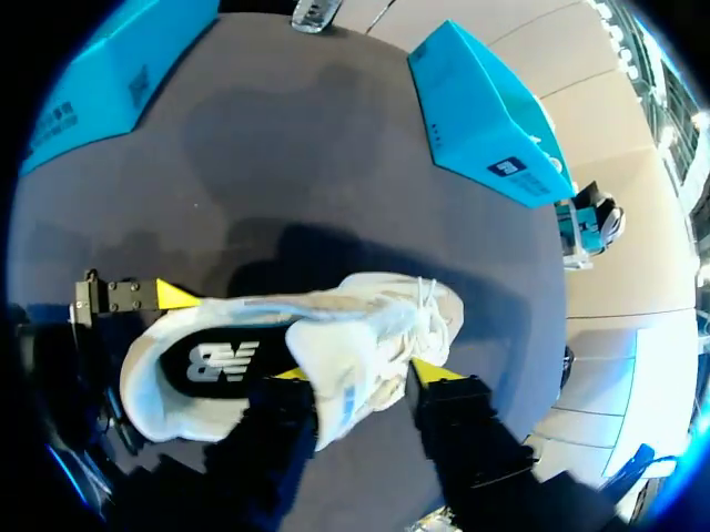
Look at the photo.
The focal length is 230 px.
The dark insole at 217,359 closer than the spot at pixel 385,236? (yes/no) Yes
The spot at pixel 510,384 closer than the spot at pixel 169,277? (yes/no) No
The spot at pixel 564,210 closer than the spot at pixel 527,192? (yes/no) No
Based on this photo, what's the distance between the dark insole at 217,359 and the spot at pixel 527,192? The actual distance between the dark insole at 217,359 and the spot at pixel 527,192 is close to 55.0 cm.
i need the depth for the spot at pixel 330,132 Along the camera's viewing axis, the spot at pixel 330,132 is 23.4 cm out.
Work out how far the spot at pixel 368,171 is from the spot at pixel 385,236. The straight-line distance between the spot at pixel 368,171 and the spot at pixel 385,236 is 8.0 cm.
